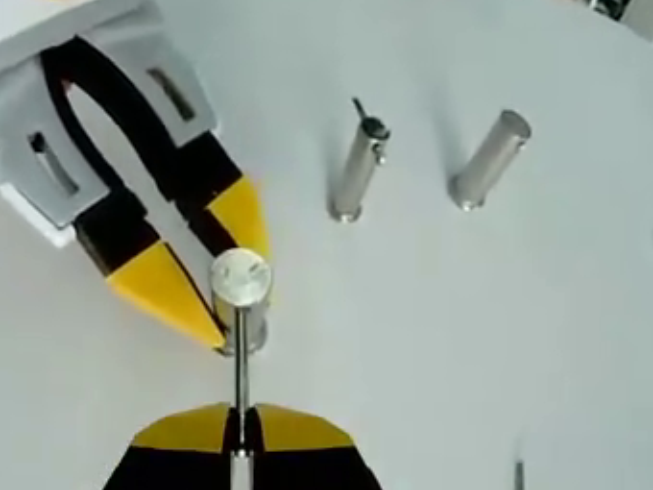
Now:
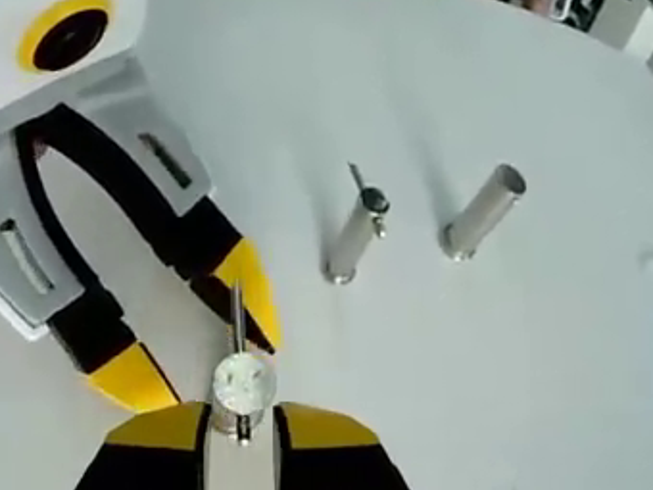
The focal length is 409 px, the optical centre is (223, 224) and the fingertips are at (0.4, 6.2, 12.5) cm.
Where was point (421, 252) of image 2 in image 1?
[428, 198]
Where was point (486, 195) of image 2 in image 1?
[493, 139]
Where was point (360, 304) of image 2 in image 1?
[364, 242]
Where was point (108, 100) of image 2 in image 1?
[122, 35]
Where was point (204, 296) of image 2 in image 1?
[201, 236]
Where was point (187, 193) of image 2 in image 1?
[189, 126]
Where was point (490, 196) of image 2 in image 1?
[496, 140]
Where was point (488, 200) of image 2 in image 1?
[495, 145]
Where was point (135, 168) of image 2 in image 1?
[143, 101]
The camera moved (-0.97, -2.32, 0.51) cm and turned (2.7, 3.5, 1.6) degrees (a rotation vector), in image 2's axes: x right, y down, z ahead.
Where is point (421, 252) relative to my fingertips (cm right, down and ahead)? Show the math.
In image 1: (428, 198)
Lens distortion: too large to triangulate
Depth by eye ≈ 21.4 cm
Right of the camera ≈ 11.3 cm
Down from the camera ≈ 1.6 cm
Offset = (right, down, depth) − fingertips = (11.3, 1.6, 21.4) − (0.4, 6.2, 12.5) = (10.9, -4.6, 8.9) cm
Would the fingertips close on that exact spot? no
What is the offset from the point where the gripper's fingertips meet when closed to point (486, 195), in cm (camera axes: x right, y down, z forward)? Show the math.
In image 1: (493, 139)
Lens distortion: too large to triangulate
Depth by eye ≈ 17.6 cm
Right of the camera ≈ 13.4 cm
Down from the camera ≈ -1.5 cm
Offset = (right, down, depth) − fingertips = (13.4, -1.5, 17.6) − (0.4, 6.2, 12.5) = (13.0, -7.7, 5.1) cm
Would the fingertips close on that exact spot? no
